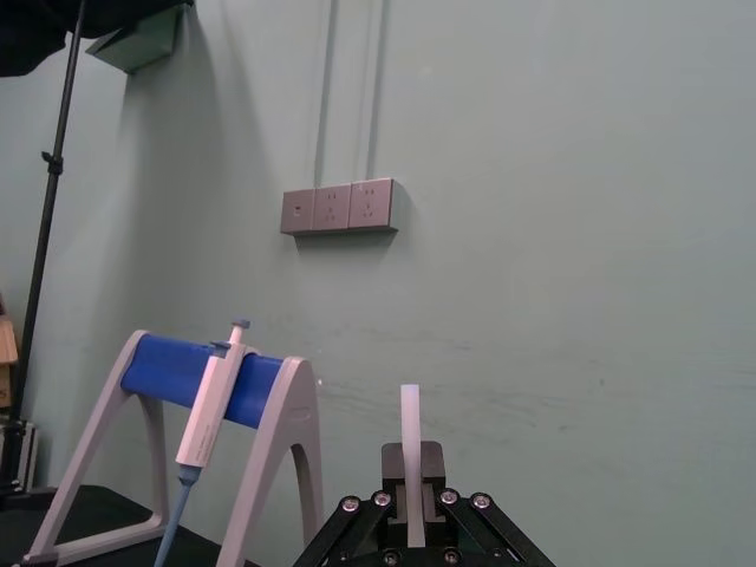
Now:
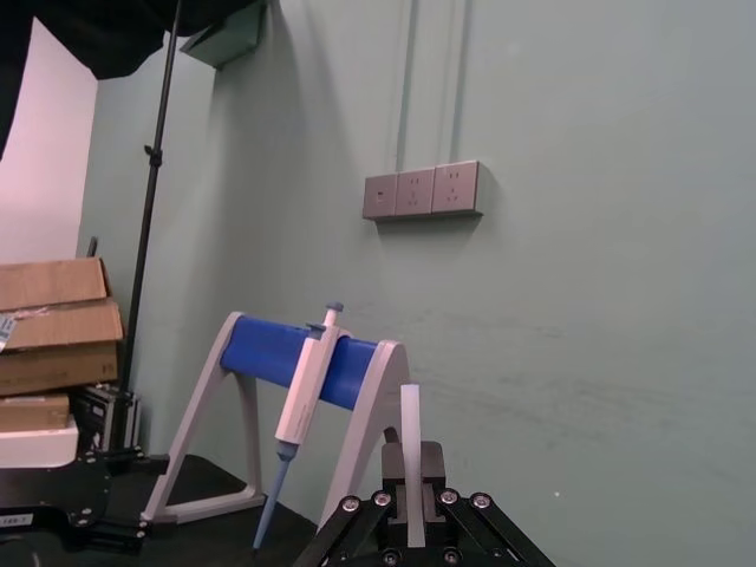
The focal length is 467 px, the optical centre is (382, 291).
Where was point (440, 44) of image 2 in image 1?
[356, 64]
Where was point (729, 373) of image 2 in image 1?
[615, 378]
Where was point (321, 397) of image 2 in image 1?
[226, 417]
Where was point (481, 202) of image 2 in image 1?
[395, 218]
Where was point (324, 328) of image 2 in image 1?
[229, 346]
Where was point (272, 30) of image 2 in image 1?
[188, 37]
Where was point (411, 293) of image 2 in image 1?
[329, 308]
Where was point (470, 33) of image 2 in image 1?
[385, 55]
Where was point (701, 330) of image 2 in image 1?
[591, 339]
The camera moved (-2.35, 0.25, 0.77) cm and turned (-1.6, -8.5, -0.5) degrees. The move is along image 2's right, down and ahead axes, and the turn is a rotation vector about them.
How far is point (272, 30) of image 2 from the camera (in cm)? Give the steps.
Match in image 1: (188, 37)
Lens distortion: small
Corrected for the turn = (188, 37) rotated by (1.6, 8.5, 0.5) degrees = (265, 31)
Disparity in x = 265 - 272 = -7 px, too small to triangulate
Depth ≈ 130.5 cm
